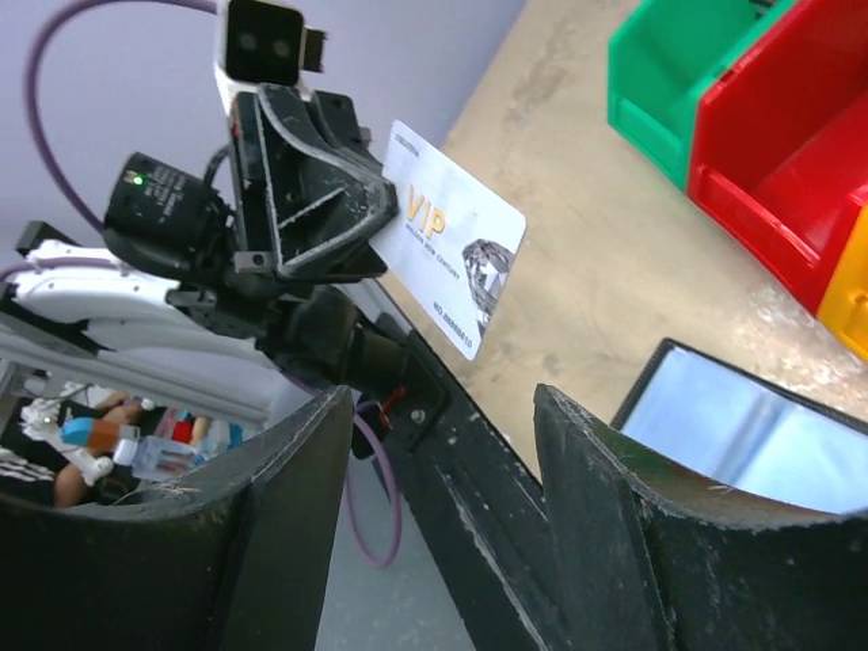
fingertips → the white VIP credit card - 5.6 cm.
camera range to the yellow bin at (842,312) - 23.2 cm.
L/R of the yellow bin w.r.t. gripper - Right.
